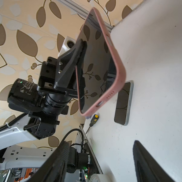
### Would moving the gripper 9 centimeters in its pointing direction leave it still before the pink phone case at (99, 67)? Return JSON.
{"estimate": false}

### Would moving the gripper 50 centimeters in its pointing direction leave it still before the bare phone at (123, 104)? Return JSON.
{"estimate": false}

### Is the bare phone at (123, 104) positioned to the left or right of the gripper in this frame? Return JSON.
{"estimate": "right"}

